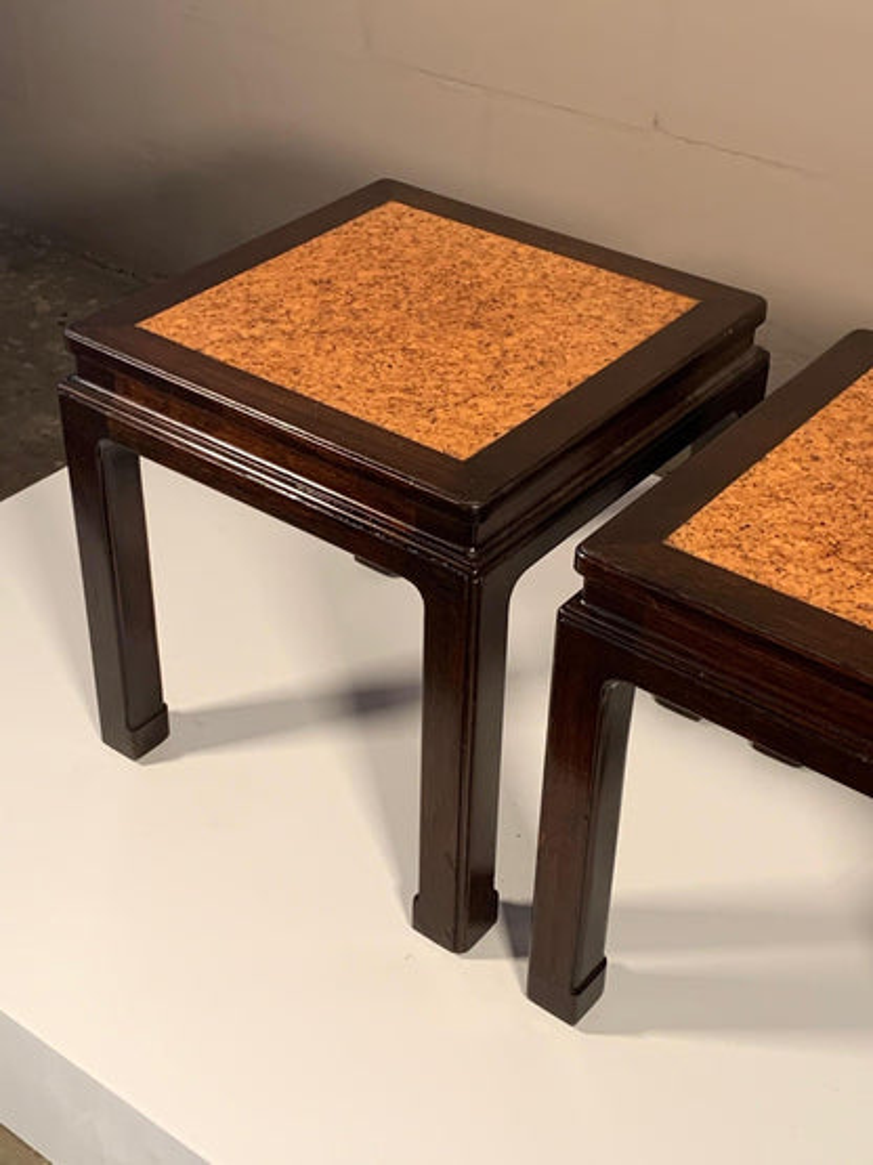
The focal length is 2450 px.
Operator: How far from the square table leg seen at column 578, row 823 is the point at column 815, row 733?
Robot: 0.8 ft
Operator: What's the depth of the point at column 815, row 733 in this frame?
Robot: 5.6 ft
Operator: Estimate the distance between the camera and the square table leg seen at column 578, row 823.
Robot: 6.1 ft
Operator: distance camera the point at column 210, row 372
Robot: 6.5 ft
